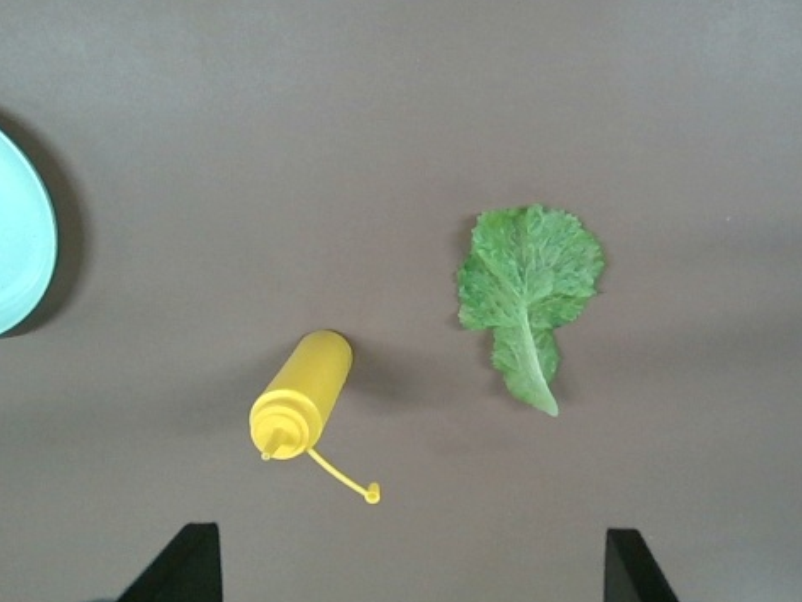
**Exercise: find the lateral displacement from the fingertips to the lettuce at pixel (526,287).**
Right 0.066 meters.

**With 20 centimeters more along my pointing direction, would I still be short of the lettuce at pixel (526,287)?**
Yes.

